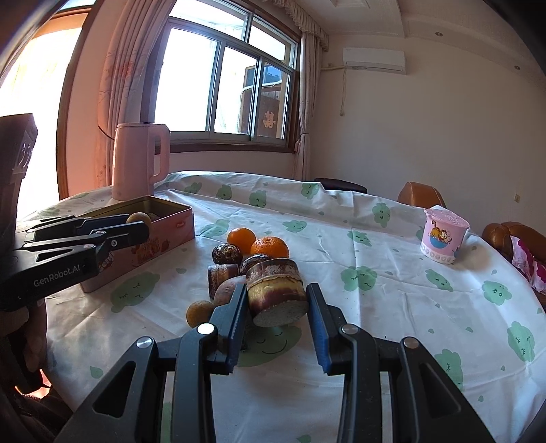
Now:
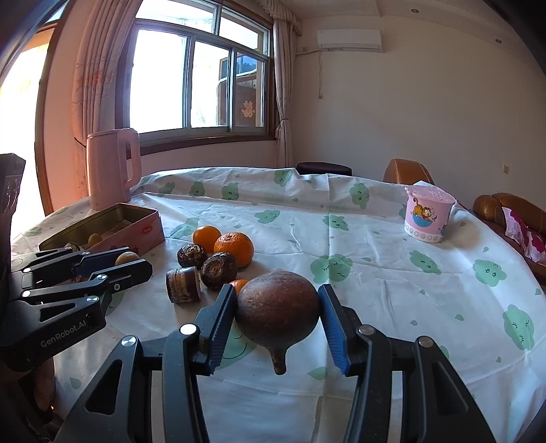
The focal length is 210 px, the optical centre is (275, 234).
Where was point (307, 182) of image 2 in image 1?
[333, 197]
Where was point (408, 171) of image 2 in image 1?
[423, 195]
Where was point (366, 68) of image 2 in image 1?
[388, 89]
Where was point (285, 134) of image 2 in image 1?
[304, 148]
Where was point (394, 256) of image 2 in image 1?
[413, 273]
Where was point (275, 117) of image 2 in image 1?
[296, 130]
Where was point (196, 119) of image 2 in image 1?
[218, 124]
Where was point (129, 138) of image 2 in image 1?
[160, 133]
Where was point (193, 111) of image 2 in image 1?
[217, 116]
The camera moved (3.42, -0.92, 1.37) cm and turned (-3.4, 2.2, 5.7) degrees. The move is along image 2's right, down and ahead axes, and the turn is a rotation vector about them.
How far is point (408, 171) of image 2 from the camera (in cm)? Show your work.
Match in image 1: (423, 195)
Lens distortion: too large to triangulate
Estimated depth ≈ 111.7 cm
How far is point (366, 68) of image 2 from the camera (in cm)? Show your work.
Match in image 1: (388, 89)
Lens distortion: too large to triangulate
Estimated depth ≈ 166.5 cm
